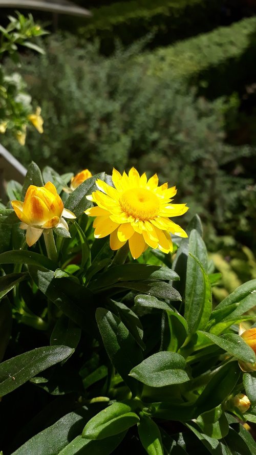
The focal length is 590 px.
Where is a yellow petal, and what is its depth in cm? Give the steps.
Position in the image: (173, 210)
Edges: (159, 212), (188, 208)
Span in pixels = √((188 - 159)² + (212 - 208)²) = 29 px
Real span ≈ 1.4 cm
Depth = focal length × real span / span in pixels = 590 × 1.4 / 29 = 28.5 cm
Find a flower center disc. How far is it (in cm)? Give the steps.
Position in the image: (140, 203)
Edges: (121, 196), (158, 210)
Span in pixels = √((158 - 121)² + (210 - 196)²) = 40 px
Real span ≈ 1.9 cm
Depth = focal length × real span / span in pixels = 590 × 1.9 / 40 = 28.0 cm
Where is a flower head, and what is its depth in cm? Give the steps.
Position in the image: (135, 212)
Edges: (87, 196), (187, 236)
Span in pixels = √((187 - 87)² + (236 - 196)²) = 108 px
Real span ≈ 5.0 cm
Depth = focal length × real span / span in pixels = 590 × 5.0 / 108 = 27.3 cm
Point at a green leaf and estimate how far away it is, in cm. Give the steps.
Position in the image: (196, 285)
Edges: (195, 230), (195, 330)
Span in pixels = 330 - 230 = 100 px
Real span ≈ 5.1 cm
Depth = focal length × real span / span in pixels = 590 × 5.1 / 100 = 30.1 cm
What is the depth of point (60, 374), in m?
0.281
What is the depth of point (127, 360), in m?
0.275
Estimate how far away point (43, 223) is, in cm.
27.0
